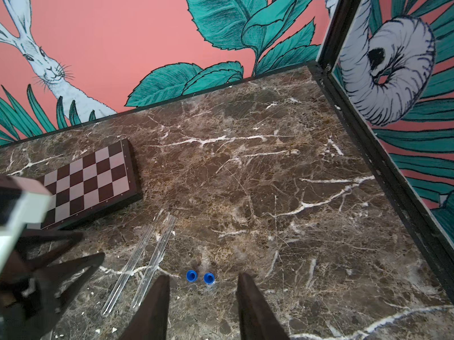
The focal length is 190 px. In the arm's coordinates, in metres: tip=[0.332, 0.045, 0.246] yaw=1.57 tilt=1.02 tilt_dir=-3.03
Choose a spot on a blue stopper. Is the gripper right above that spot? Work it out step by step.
Blue stopper: pixel (192, 274)
Going straight down, the gripper lands at: (229, 294)
Error right in the image ≈ -0.056 m
Error up in the image ≈ 0.026 m
Image right, in the arm's axes = (cos(yaw), sin(yaw)) = (cos(1.57), sin(1.57)) = (0.001, 1.000)
Image up, in the arm's axes = (-sin(yaw), cos(yaw)) = (-1.000, 0.001)
Move = error right · image right + error up · image up = -0.056 · (0.001, 1.000) + 0.026 · (-1.000, 0.001) = (-0.026, -0.056) m
New position = tip + move = (0.332, 0.045) + (-0.026, -0.056) = (0.306, -0.011) m
Length of the move = √((-0.026)² + (-0.056)²) = 0.062 m
Lined up (within 0.02 m)? 0.062 ≥ 0.02, so no
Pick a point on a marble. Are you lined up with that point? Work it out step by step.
Marble: pixel (251, 163)
Going straight down, the gripper lands at: (229, 294)
Error right in the image ≈ 0.061 m
Error up in the image ≈ 0.213 m
Image right, in the arm's axes = (cos(yaw), sin(yaw)) = (cos(1.57), sin(1.57)) = (0.001, 1.000)
Image up, in the arm's axes = (-sin(yaw), cos(yaw)) = (-1.000, 0.001)
Move = error right · image right + error up · image up = 0.061 · (0.001, 1.000) + 0.213 · (-1.000, 0.001) = (-0.213, 0.061) m
New position = tip + move = (0.332, 0.045) + (-0.213, 0.061) = (0.119, 0.106) m
Length of the move = √((-0.213)² + 0.061²) = 0.222 m
Lined up (within 0.02 m)? 0.222 ≥ 0.02, so no
